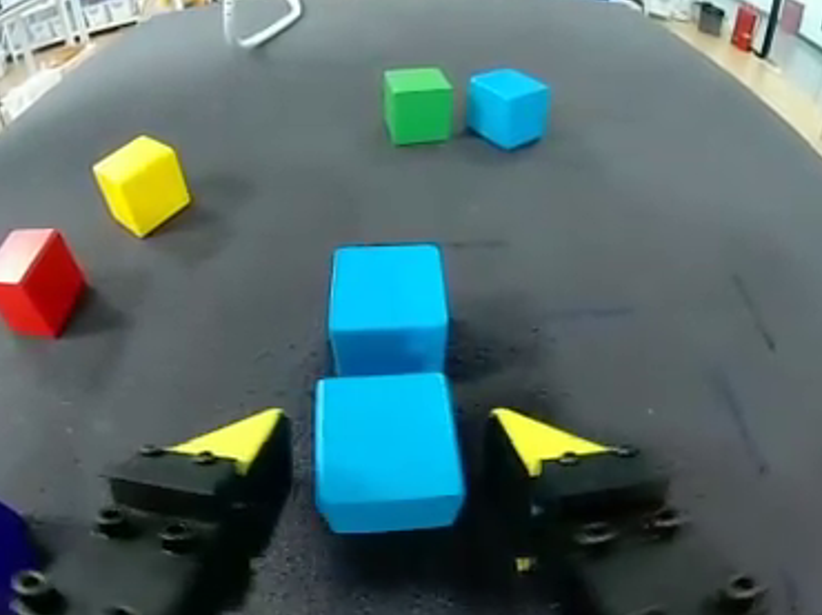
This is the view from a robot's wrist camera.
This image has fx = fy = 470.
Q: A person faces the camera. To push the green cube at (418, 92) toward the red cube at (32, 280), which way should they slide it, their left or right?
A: right
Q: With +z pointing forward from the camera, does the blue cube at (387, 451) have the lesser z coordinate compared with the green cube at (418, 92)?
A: yes
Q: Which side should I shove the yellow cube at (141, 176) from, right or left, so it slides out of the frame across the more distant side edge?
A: left
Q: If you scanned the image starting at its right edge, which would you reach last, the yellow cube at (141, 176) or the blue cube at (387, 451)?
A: the yellow cube
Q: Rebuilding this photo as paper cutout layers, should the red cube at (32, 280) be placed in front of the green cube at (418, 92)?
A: yes
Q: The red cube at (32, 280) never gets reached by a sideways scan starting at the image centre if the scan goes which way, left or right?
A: right
